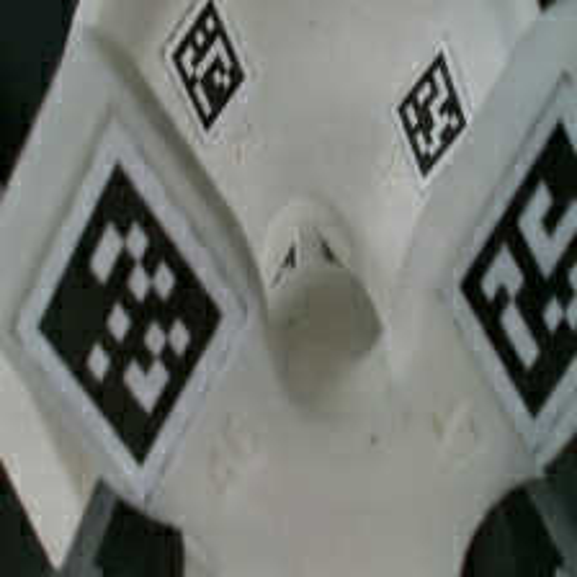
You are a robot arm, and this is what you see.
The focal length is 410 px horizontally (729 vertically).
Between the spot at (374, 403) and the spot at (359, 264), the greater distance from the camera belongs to the spot at (359, 264).
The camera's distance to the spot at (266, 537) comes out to 7.0 centimetres.
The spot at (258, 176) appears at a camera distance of 16.7 centimetres.
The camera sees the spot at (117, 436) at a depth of 6.6 centimetres.
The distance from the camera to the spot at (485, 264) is 5.8 centimetres.
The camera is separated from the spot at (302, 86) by 16.2 centimetres.
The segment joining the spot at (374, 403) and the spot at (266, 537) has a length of 2.3 centimetres.
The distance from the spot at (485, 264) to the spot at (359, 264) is 11.6 centimetres.
